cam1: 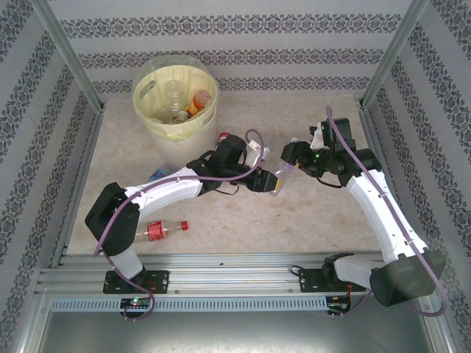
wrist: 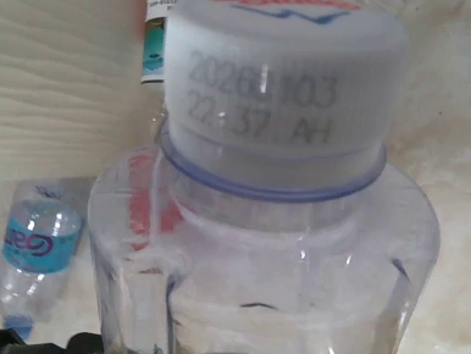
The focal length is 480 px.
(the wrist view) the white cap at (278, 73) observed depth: 6.9 centimetres.
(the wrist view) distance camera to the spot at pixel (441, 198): 28.9 centimetres.
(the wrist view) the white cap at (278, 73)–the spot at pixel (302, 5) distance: 2.0 centimetres.
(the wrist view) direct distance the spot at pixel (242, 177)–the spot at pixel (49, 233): 44.4 centimetres.
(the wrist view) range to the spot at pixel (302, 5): 8.2 centimetres.
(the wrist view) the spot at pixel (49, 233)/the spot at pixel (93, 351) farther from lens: The spot at pixel (49, 233).
